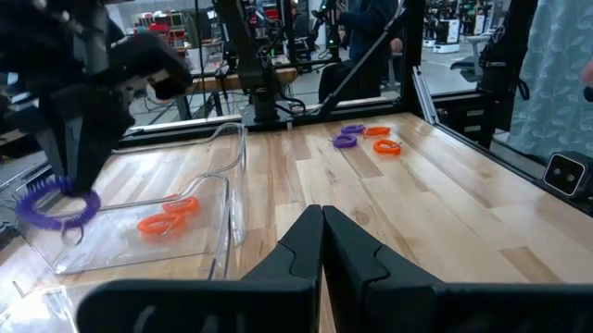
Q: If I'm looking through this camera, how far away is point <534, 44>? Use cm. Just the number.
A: 208.4
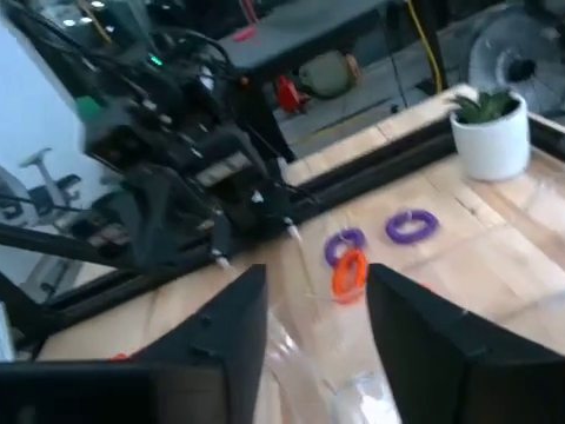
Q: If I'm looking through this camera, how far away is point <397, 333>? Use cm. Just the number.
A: 8.5
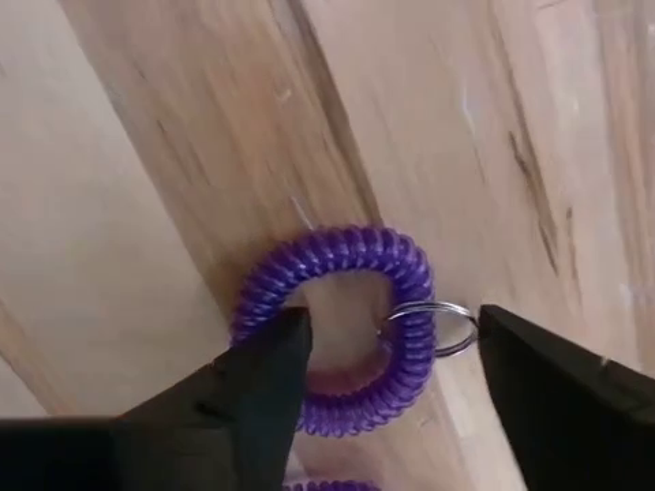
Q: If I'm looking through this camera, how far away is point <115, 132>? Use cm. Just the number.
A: 9.2
